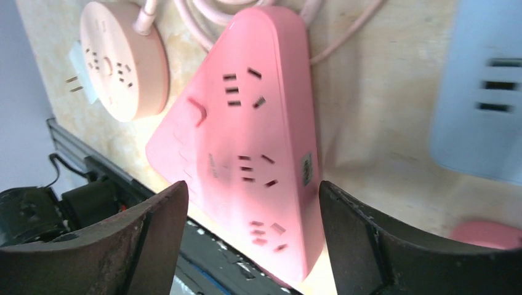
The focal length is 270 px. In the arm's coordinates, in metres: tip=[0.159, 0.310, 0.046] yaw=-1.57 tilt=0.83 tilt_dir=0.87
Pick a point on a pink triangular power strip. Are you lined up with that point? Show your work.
Pink triangular power strip: at (246, 141)
Going straight down, the gripper lands at: (254, 185)
Error right in the image ~ 0.001 m
Error up in the image ~ 0.028 m
Image right, in the arm's axes = (cos(yaw), sin(yaw)) = (cos(-1.57), sin(-1.57)) = (0.001, -1.000)
Image up, in the arm's axes = (-sin(yaw), cos(yaw)) = (1.000, 0.001)
Move = error right * image right + error up * image up = 0.001 * (0.001, -1.000) + 0.028 * (1.000, 0.001) = (0.028, -0.001) m
Target = tip + move = (0.159, 0.310) + (0.028, -0.001) = (0.187, 0.309) m
Length of the move = sqrt(0.028**2 + (-0.001)**2) = 0.028 m
Lined up (within 0.02 m)? 0.028 >= 0.02, so no
